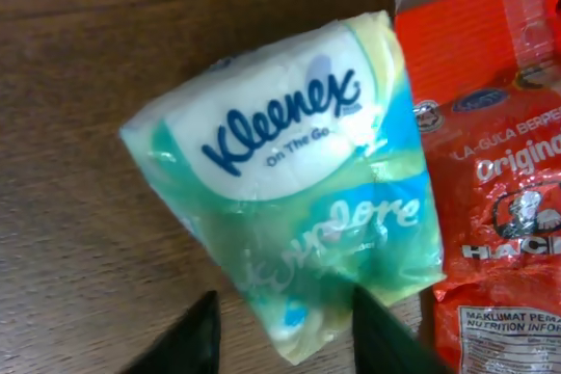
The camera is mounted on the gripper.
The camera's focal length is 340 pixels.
Looking through the gripper camera, what's the vertical distance between the gripper's aim line and the green-and-white Kleenex tissue pack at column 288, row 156?
[1] up by 4.9 centimetres
[2] down by 4.9 centimetres
[1] up by 4.9 centimetres
distance from camera to the green-and-white Kleenex tissue pack?
[1] 6.5 centimetres
[2] 4.5 centimetres
[3] 2.2 centimetres
[4] 3.1 centimetres
[1] 6.5 centimetres
